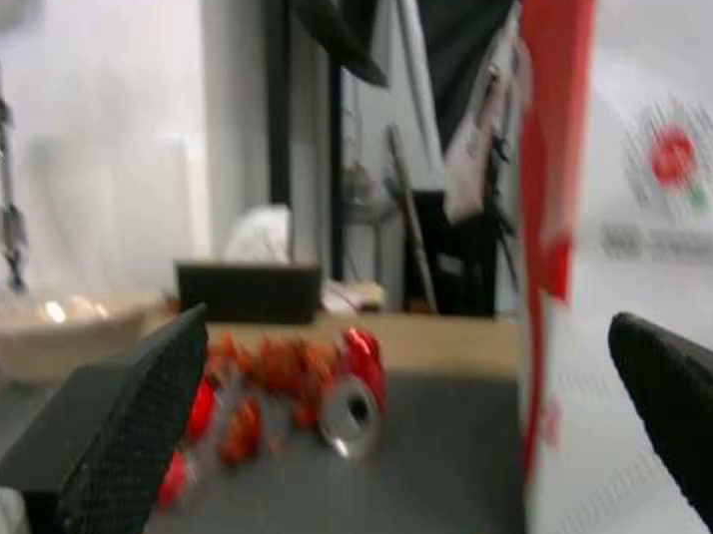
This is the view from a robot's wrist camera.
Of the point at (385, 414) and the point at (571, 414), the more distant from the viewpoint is the point at (385, 414).
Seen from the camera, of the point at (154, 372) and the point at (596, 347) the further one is the point at (596, 347).
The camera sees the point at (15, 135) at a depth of 94.8cm.
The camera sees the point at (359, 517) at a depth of 34.7cm.
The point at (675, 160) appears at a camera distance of 24.4cm.
